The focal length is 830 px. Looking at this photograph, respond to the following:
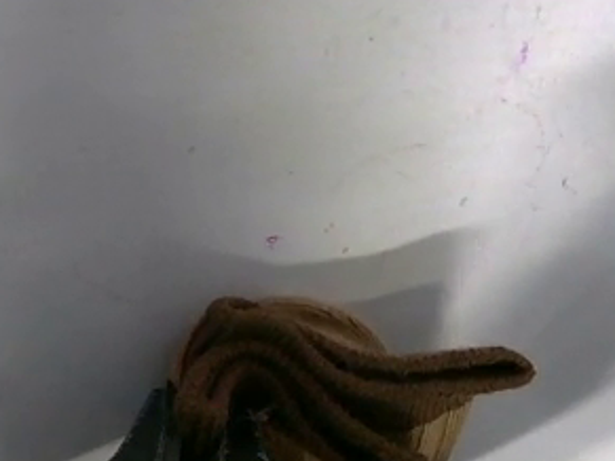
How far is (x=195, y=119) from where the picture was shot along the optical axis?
0.415 feet

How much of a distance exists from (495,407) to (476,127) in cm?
8.9

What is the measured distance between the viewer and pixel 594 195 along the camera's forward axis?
197 millimetres

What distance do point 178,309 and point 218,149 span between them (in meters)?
0.030

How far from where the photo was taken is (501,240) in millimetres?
185

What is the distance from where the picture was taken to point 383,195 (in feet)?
0.517

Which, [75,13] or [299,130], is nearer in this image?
[75,13]

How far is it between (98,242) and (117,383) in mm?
30

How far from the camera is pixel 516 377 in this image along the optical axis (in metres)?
0.168

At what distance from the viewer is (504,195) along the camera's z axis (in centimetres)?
17.8

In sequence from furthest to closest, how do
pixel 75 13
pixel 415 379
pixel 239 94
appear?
pixel 415 379 > pixel 239 94 > pixel 75 13

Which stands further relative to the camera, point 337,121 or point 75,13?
point 337,121

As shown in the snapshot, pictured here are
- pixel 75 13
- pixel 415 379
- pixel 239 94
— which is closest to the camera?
pixel 75 13

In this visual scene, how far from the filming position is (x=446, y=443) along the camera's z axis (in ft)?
0.581

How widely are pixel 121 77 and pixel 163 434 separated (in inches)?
2.00

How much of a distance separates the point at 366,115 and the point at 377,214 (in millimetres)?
22

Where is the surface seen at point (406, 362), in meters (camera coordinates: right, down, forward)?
(0.019, 0.025, 0.157)

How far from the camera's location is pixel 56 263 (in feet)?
0.407

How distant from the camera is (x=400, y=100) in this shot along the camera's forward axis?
0.488 ft

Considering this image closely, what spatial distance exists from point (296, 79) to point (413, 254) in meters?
0.052

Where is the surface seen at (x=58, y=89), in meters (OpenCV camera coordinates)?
(-0.034, -0.019, 0.112)

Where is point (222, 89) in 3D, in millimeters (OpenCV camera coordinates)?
(-13, -21, 127)

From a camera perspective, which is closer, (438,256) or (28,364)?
(28,364)
